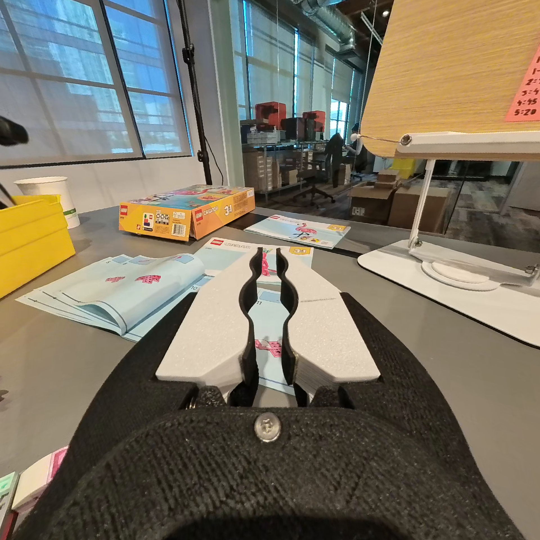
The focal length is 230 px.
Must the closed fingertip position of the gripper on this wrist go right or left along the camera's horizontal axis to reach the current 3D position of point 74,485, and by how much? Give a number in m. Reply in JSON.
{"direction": "left", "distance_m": 0.038}

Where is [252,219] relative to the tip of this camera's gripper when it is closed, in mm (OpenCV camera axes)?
(-44, -113, 418)

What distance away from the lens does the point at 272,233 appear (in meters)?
0.472

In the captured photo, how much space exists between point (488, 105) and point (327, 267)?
0.796 ft

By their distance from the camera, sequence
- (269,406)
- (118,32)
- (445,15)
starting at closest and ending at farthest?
(269,406) < (445,15) < (118,32)

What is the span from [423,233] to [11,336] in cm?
286.2

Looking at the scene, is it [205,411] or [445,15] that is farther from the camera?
[445,15]

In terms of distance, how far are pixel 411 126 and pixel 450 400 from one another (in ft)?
0.985

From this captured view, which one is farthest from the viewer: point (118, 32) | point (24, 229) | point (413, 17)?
point (118, 32)

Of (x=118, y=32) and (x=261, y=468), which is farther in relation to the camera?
(x=118, y=32)

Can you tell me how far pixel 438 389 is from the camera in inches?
2.40

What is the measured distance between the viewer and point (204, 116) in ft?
10.356

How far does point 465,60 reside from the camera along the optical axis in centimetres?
24.3

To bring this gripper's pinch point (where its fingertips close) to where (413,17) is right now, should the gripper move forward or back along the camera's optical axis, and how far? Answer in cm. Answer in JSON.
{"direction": "forward", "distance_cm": 11.9}

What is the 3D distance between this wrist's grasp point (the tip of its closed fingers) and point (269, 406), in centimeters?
11.4

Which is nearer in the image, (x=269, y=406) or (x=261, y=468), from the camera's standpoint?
(x=261, y=468)

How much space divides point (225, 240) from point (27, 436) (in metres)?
0.334

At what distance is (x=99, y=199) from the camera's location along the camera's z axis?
249.9 cm

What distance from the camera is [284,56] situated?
14.264 feet

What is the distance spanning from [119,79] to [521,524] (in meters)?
3.658

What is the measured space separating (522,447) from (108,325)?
343 mm

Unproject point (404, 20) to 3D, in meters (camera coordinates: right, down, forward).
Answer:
(0.166, -0.307, 0.278)

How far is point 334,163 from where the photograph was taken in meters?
3.543

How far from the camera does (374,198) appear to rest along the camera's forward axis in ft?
8.934

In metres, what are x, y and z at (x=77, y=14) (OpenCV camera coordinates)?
(-1.786, -2.373, 2.102)

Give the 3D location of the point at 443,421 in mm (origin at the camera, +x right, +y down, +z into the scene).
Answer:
(42, 36, 54)

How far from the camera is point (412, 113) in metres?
0.280
